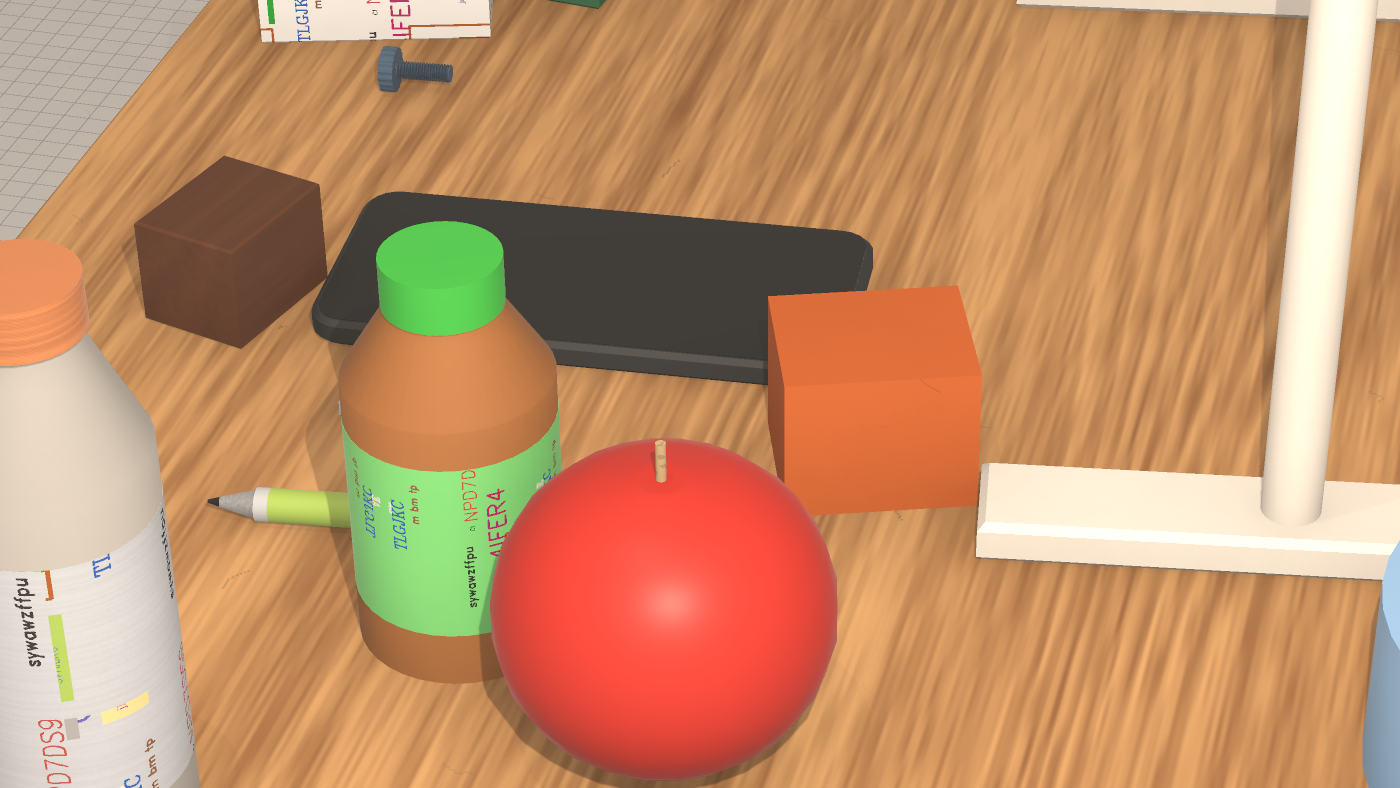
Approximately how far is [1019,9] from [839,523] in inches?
11.44

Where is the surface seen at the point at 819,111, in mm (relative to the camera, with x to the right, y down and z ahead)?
(38, -89, 1077)

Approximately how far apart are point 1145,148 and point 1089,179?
26mm

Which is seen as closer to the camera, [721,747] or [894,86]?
[721,747]

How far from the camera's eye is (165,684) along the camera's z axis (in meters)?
0.779

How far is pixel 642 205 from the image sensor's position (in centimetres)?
103.2

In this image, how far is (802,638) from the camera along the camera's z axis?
78.3 cm

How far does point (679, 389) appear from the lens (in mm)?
951

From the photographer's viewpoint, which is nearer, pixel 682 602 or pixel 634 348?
pixel 682 602

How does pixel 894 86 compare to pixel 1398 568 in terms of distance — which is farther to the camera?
pixel 894 86

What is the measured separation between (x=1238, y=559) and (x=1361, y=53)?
144mm

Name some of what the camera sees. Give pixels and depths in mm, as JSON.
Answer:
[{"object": "phone", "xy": [616, 280], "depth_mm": 982}, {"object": "bottle", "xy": [441, 447], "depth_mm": 806}]

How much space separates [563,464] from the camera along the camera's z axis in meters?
0.922

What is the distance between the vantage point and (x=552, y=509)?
2.588 ft

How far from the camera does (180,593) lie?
0.878 m

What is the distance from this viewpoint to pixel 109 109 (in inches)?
92.84

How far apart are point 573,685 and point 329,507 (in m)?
0.141

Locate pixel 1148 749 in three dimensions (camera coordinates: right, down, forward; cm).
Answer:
(10.8, 8.5, 82.2)
